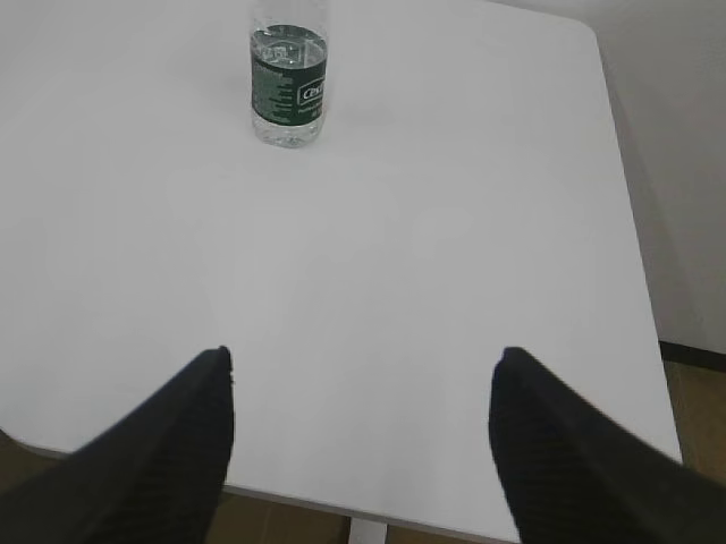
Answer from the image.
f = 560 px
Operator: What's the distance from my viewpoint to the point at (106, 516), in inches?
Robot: 3 inches
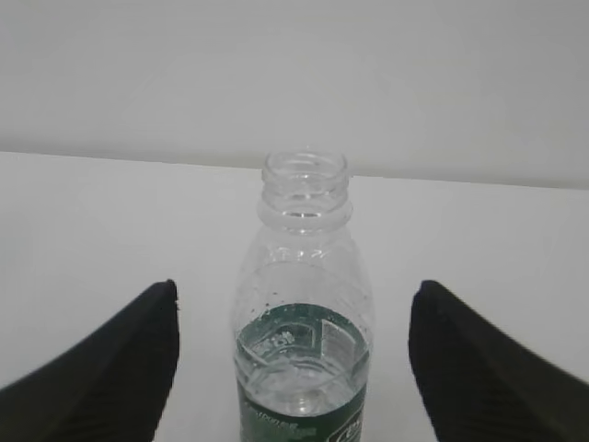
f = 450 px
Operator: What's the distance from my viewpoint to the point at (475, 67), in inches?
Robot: 16 inches
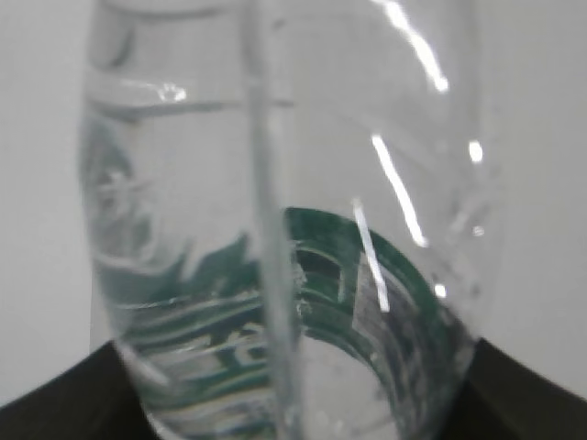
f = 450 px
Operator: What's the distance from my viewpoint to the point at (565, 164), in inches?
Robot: 13 inches
